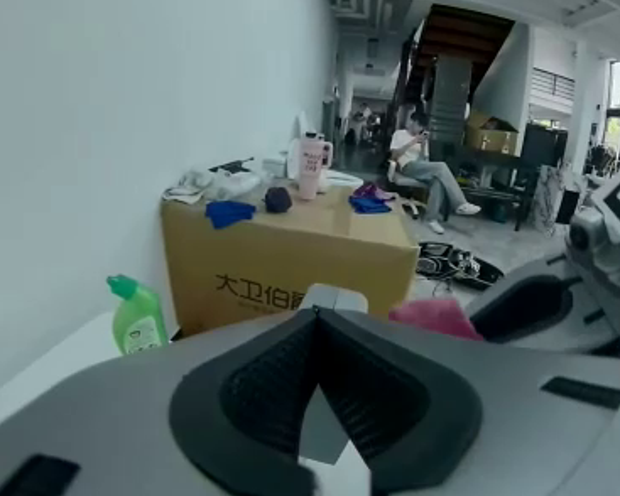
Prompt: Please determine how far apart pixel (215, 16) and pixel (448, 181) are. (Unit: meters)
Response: 2.20

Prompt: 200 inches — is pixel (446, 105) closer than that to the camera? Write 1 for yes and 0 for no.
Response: 1

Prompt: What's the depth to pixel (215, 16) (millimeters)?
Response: 658

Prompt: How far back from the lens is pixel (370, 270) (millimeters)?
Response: 697

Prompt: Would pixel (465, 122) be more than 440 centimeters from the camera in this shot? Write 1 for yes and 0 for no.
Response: 0

